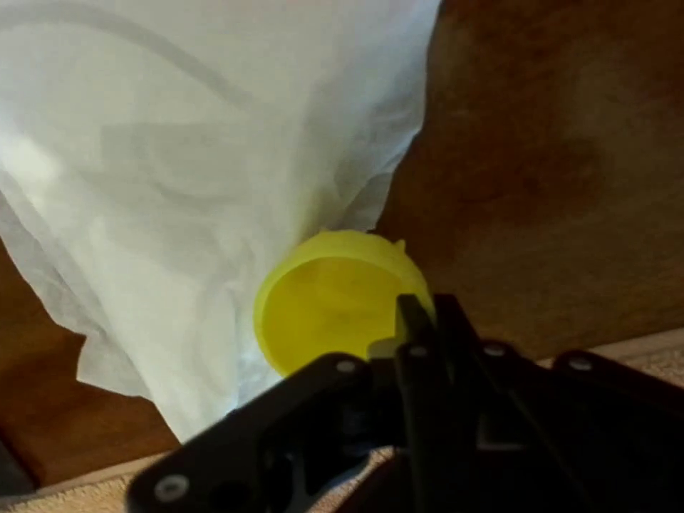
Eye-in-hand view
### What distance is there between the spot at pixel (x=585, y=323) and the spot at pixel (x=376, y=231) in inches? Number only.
3.4

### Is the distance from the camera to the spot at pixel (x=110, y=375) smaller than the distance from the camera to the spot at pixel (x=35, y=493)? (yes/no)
Yes

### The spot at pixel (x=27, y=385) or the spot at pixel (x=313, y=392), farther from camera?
spot at pixel (x=27, y=385)

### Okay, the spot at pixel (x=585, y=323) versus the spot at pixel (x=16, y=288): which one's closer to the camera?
spot at pixel (x=585, y=323)

